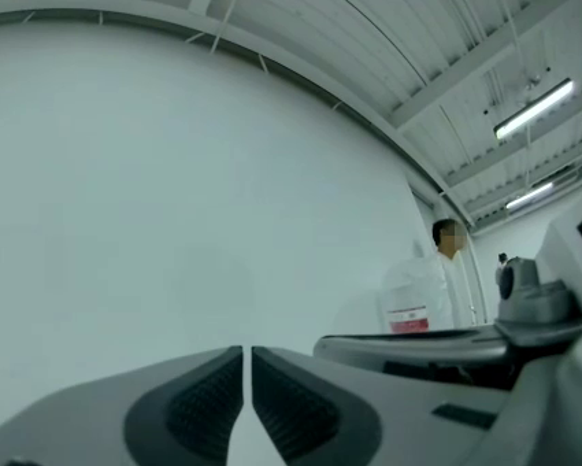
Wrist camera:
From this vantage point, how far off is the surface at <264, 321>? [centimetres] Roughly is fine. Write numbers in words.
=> fifty-three centimetres
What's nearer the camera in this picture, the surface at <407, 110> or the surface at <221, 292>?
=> the surface at <221, 292>
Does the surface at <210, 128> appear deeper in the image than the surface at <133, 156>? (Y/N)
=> Y
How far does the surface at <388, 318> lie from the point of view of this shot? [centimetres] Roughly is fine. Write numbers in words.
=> seventy-nine centimetres
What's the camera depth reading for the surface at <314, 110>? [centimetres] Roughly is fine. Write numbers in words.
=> one hundred thirty-six centimetres
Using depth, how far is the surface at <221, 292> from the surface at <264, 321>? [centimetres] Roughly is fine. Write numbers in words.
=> fifteen centimetres
